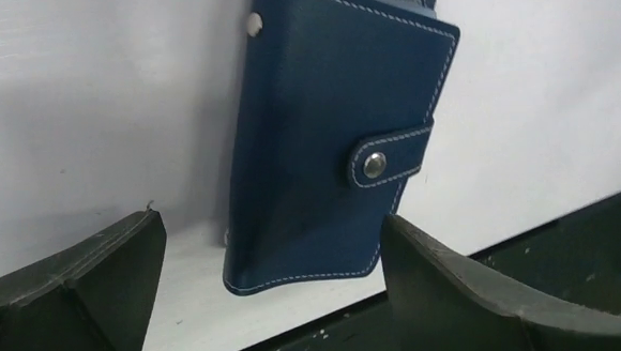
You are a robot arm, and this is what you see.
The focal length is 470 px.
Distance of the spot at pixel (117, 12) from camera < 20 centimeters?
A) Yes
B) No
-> A
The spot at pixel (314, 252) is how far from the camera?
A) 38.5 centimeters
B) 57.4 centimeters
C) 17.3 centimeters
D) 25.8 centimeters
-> C
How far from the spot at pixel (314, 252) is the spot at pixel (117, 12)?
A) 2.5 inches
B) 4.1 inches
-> B
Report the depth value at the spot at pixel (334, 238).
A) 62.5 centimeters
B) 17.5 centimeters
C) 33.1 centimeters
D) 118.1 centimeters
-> B
